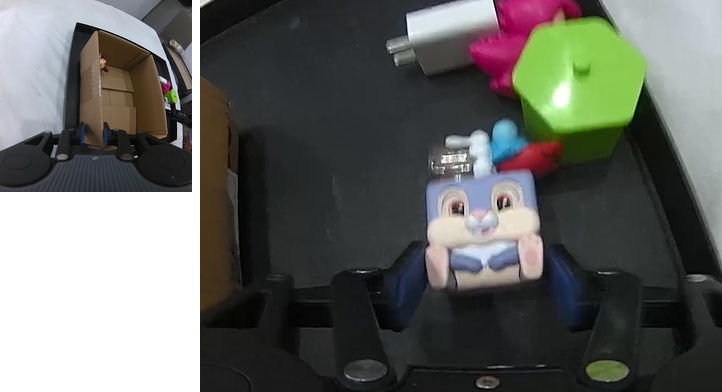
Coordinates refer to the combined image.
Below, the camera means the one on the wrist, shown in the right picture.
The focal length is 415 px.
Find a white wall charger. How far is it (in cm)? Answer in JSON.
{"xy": [448, 39], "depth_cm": 20.0}
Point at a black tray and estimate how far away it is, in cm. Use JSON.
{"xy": [321, 120], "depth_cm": 22.8}
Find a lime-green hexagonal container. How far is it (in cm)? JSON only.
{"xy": [578, 81], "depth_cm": 16.1}
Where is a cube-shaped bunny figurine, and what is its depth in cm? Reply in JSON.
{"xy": [482, 229], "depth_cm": 13.4}
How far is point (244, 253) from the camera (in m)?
0.202
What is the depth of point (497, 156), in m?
0.168
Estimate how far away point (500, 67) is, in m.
0.197
